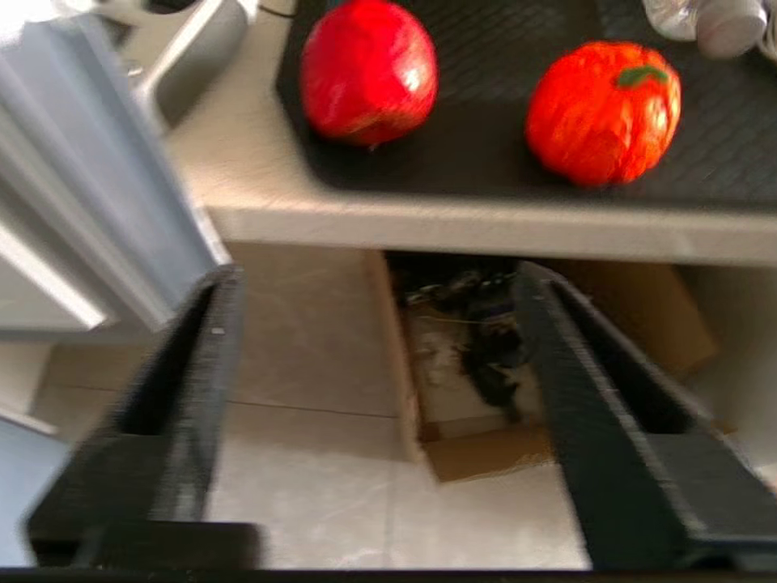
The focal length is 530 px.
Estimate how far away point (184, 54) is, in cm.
34.7
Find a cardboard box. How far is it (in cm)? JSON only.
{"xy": [477, 456], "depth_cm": 82.6}
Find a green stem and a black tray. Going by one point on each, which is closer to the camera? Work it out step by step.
Green stem: pixel (631, 75), depth ≈ 27.4 cm
Black tray: pixel (761, 151), depth ≈ 30.5 cm
Compare the depths: 27.4 < 30.5
Closer: green stem
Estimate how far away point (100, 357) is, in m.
1.242
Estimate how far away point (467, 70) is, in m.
0.364
